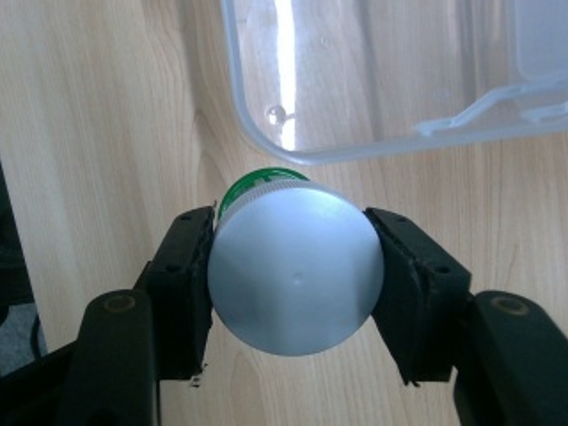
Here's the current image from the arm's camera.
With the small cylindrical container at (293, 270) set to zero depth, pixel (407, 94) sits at 194 millimetres.
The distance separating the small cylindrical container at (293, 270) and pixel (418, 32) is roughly 252 millimetres.
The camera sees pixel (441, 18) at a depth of 277 millimetres.
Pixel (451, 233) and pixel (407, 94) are 108 millimetres apart.
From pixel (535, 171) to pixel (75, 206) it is 336 millimetres.
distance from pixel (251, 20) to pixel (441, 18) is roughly 134 millimetres
